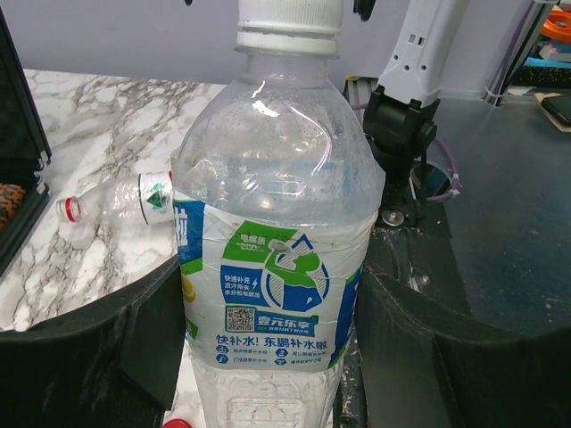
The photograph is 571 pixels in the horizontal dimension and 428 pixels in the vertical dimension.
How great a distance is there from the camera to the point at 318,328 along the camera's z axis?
0.122 metres

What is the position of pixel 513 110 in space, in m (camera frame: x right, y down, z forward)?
(0.453, -0.218, 0.695)

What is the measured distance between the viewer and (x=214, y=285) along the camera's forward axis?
0.368 ft

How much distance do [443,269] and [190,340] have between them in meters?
0.379

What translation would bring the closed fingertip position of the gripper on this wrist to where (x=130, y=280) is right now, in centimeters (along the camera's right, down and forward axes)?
(-17.7, 5.4, 25.6)

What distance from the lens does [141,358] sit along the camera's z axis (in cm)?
8.9

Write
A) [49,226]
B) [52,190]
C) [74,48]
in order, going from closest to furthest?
[49,226]
[52,190]
[74,48]

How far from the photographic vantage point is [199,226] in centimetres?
10.4

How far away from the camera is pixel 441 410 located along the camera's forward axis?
65mm

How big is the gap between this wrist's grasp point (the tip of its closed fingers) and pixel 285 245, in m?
0.048

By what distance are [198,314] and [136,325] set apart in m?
0.037

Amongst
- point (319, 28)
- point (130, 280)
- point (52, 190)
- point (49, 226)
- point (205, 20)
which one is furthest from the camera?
point (205, 20)

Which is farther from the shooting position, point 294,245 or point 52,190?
point 52,190

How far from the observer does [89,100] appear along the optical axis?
25.62 inches

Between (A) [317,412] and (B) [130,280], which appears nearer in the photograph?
(A) [317,412]

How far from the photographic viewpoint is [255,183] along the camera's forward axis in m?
0.100

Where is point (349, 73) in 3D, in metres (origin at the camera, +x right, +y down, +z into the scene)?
(0.130, -0.308, 0.740)

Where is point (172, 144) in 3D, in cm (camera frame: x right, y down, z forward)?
(-19.0, -12.3, 57.5)

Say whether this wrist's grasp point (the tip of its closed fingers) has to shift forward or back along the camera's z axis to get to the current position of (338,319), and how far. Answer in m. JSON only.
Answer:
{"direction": "back", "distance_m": 0.027}

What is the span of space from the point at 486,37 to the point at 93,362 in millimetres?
805

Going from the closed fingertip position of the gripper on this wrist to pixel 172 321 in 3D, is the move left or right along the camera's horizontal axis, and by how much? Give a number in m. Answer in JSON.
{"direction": "left", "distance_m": 0.031}

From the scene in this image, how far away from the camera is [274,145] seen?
0.331 ft

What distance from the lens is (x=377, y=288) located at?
0.105 meters

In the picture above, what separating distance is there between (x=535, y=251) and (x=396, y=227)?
186 millimetres

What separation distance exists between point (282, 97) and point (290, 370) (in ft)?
0.325

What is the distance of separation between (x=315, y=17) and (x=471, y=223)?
0.474 metres

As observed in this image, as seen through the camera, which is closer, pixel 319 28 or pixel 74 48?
pixel 319 28
